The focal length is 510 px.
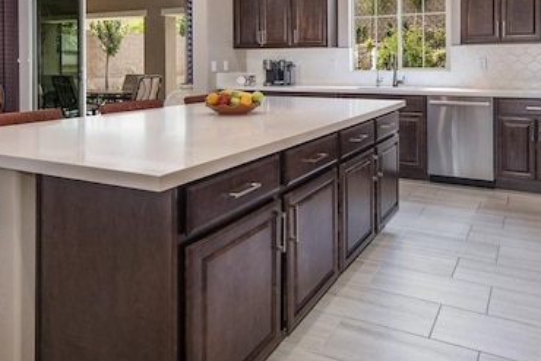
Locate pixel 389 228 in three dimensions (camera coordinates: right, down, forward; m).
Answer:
(0.87, 0.35, 3.69)

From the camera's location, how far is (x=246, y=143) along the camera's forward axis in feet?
5.88

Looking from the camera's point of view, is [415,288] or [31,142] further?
[415,288]

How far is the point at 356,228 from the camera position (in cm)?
295

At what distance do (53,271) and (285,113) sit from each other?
4.96ft

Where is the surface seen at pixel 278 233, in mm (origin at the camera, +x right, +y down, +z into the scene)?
(35, 199, 1990)

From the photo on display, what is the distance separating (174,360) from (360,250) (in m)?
1.76

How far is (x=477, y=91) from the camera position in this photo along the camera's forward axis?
4767mm

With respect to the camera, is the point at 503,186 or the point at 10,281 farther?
the point at 503,186

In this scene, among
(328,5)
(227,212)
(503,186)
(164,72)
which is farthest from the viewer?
(164,72)

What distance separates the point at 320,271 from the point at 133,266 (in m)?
1.16

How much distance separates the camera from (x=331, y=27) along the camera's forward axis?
578 centimetres

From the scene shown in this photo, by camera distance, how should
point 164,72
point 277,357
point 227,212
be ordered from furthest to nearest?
point 164,72 → point 277,357 → point 227,212

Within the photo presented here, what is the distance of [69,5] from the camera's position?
26.6 feet

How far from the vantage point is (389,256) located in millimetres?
3169

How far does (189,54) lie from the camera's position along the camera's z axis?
611cm

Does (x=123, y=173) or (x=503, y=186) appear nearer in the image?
(x=123, y=173)

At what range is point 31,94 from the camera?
8452 millimetres

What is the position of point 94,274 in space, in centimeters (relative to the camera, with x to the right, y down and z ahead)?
(-52, 28, 161)

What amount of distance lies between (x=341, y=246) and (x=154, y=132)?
1166 millimetres

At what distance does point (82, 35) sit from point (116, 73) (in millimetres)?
4871

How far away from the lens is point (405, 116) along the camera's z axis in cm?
501

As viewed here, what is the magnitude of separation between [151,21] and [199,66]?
5.32 metres
